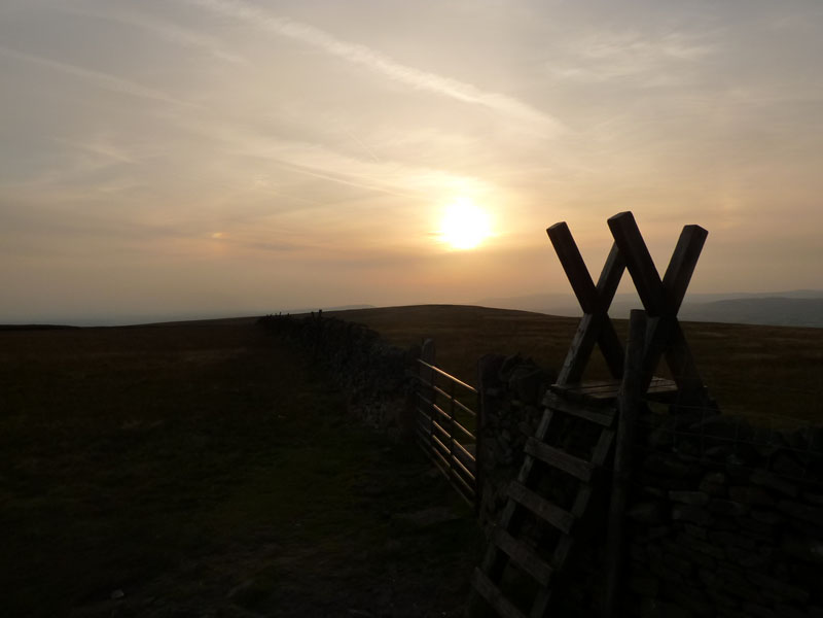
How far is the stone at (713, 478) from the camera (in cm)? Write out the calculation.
Endpoints: (700, 481), (727, 481)
Real size ≈ 21.5 cm
Apparent size = 727 - 700 = 27 px
Focal length ≈ 550 px
Distance from the camera = focal length * real size / apparent size = 550 * 21.5 / 27 = 438.0 cm
